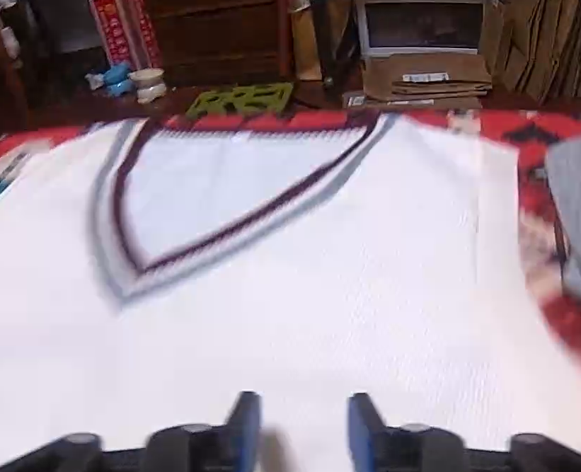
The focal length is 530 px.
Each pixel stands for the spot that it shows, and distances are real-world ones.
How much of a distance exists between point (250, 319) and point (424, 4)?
1.622 m

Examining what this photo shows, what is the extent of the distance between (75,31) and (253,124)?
7.251 feet

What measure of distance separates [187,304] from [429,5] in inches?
63.66

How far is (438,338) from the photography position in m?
0.195

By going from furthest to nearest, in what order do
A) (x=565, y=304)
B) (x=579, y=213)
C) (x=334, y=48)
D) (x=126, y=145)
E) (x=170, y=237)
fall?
1. (x=334, y=48)
2. (x=126, y=145)
3. (x=170, y=237)
4. (x=579, y=213)
5. (x=565, y=304)

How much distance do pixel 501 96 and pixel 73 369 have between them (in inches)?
56.24

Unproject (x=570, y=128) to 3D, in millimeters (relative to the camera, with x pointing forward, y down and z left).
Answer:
(311, -75, -186)

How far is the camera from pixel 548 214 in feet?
0.818

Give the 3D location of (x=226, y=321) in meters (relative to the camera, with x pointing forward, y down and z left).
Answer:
(0.221, 0.036, 0.027)

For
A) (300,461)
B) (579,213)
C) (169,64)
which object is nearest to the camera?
(300,461)

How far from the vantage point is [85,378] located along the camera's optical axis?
8.18 inches

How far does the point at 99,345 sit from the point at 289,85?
133.9 cm

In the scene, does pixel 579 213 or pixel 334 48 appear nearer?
pixel 579 213

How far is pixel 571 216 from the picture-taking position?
232 mm

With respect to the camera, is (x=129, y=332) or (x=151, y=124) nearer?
(x=129, y=332)

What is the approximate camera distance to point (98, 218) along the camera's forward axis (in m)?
0.306

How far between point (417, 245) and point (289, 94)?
1.262 metres

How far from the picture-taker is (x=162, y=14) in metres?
1.628

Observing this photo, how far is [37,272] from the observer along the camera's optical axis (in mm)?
274

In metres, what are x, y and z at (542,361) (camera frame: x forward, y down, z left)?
(0.173, 0.045, -0.092)

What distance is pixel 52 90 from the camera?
203.1 centimetres

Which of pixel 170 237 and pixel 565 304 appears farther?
pixel 170 237

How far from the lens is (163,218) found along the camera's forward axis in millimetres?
292
